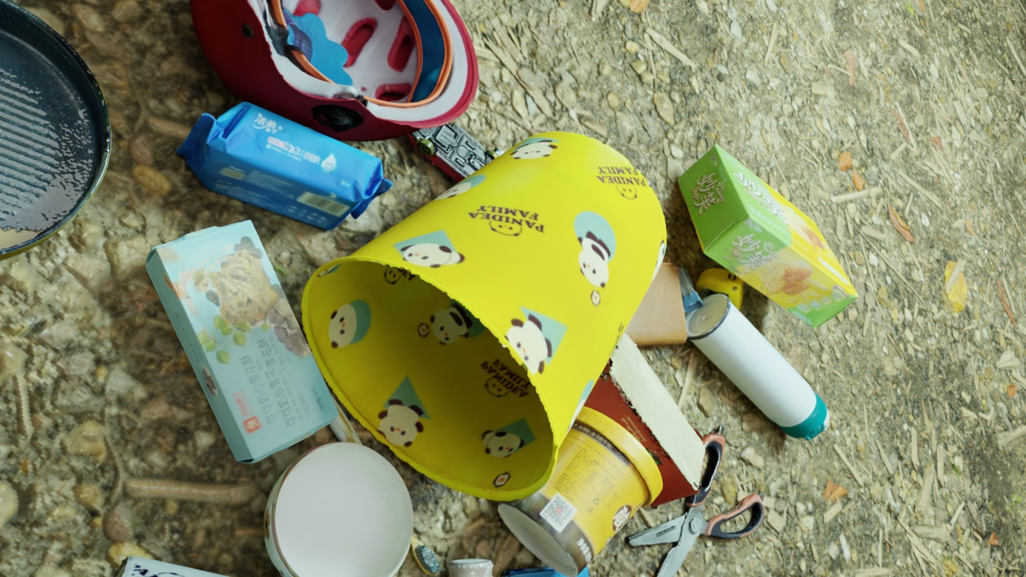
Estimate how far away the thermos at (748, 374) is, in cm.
89.8
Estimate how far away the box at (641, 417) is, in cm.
74.5
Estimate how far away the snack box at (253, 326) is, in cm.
56.7
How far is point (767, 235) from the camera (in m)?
0.871
